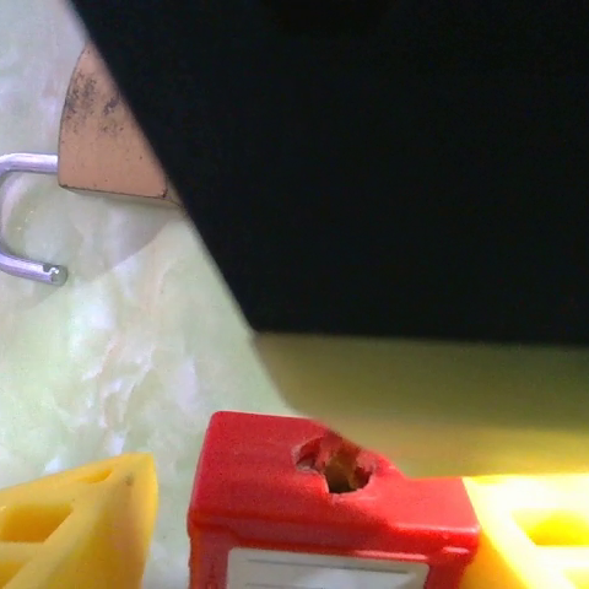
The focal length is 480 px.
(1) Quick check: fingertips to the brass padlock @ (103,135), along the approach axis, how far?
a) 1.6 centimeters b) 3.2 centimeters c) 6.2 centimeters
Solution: c)
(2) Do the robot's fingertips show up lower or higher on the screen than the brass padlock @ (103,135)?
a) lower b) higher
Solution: a)
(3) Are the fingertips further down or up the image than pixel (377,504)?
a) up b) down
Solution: a)
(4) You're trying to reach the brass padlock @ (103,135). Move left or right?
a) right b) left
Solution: b)
